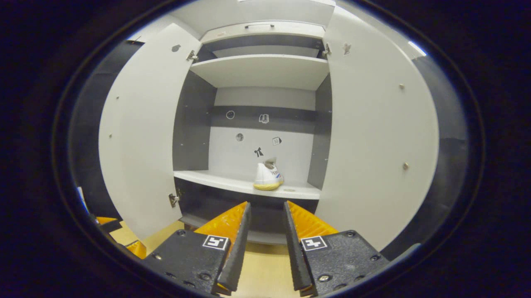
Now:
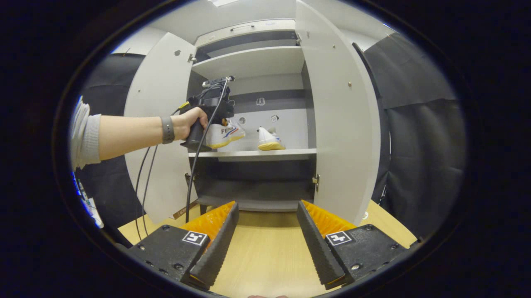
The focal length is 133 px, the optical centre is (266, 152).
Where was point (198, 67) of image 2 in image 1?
[198, 67]
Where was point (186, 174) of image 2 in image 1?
[171, 195]
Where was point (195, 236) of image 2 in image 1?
on the gripper
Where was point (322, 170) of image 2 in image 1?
hidden
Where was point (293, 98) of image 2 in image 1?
[301, 120]
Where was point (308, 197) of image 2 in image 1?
hidden
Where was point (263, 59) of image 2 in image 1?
[277, 69]
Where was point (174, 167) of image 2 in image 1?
[158, 190]
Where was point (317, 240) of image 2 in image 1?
on the gripper
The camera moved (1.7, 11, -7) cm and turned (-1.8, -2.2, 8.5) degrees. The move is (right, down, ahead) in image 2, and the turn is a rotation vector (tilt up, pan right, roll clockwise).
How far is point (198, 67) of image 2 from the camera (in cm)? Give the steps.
In image 1: (198, 67)
Lens distortion: too large to triangulate
Depth ≈ 43.7 cm
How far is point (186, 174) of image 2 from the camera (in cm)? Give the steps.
In image 1: (171, 195)
Lens distortion: too large to triangulate
Depth ≈ 43.6 cm
